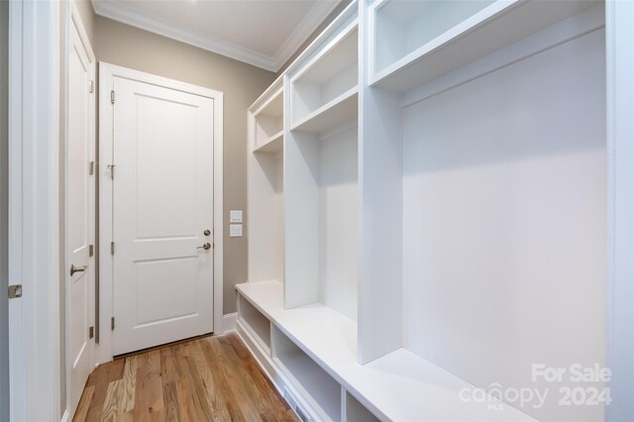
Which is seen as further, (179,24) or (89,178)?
(179,24)

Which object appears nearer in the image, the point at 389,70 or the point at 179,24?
the point at 389,70

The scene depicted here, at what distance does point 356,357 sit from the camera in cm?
133

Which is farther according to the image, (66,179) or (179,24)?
(179,24)

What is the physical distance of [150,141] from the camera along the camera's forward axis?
7.35ft

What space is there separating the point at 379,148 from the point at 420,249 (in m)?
0.54

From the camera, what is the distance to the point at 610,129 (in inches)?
23.7

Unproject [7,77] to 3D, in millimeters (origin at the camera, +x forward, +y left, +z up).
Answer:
(1081, 1240, 534)

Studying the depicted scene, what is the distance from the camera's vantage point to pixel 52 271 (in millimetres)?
1181

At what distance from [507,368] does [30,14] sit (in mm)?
2357

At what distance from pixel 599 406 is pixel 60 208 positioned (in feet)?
7.51

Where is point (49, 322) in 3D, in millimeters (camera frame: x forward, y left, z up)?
(1164, 1156, -481)

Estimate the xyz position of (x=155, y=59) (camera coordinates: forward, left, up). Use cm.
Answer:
(229, 138, 128)

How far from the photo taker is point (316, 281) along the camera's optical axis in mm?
2062

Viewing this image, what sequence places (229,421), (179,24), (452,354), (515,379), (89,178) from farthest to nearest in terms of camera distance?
(179,24)
(89,178)
(229,421)
(452,354)
(515,379)

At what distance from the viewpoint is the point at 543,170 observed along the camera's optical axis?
0.94m

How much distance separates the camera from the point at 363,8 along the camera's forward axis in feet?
4.17

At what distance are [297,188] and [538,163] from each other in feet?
4.56

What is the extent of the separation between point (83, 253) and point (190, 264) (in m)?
0.77

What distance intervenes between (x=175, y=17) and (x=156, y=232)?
5.83 ft

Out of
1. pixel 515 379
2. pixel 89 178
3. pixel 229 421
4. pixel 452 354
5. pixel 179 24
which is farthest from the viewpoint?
pixel 179 24

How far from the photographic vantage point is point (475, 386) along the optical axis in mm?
1107

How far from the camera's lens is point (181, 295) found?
2.37 meters
